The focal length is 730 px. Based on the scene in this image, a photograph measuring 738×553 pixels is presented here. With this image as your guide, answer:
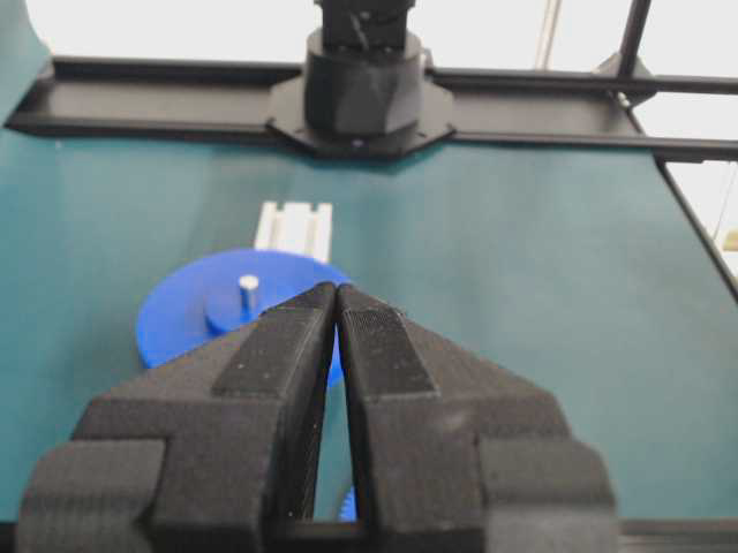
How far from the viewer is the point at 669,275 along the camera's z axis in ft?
1.844

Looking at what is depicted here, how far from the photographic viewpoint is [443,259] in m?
0.573

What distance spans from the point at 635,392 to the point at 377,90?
1.221ft

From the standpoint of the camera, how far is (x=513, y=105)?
32.69 inches

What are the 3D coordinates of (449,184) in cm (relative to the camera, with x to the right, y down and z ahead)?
(8.7, -8.0, 68.0)

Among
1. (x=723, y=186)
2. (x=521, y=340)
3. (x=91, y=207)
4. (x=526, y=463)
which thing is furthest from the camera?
(x=723, y=186)

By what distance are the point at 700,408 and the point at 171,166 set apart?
498 millimetres

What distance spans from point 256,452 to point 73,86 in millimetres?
856

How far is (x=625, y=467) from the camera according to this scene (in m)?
0.404

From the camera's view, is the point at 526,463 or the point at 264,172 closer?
the point at 526,463

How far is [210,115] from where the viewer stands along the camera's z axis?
30.40 inches

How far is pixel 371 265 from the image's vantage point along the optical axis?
564mm

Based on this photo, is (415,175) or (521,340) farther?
(415,175)

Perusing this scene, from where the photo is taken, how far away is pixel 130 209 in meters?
0.630

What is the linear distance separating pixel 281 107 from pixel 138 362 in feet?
1.256

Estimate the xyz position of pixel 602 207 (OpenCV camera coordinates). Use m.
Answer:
(0.219, -0.056, 0.650)

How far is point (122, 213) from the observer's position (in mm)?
624

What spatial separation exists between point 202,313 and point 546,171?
39.7cm

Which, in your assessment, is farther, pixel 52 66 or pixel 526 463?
pixel 52 66

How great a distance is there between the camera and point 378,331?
12.4 cm

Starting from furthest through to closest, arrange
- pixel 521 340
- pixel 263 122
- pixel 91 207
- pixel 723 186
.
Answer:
pixel 723 186
pixel 263 122
pixel 91 207
pixel 521 340

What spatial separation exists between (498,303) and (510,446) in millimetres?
456

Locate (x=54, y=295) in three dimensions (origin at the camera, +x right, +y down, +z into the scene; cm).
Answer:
(-21.6, 1.7, 52.5)
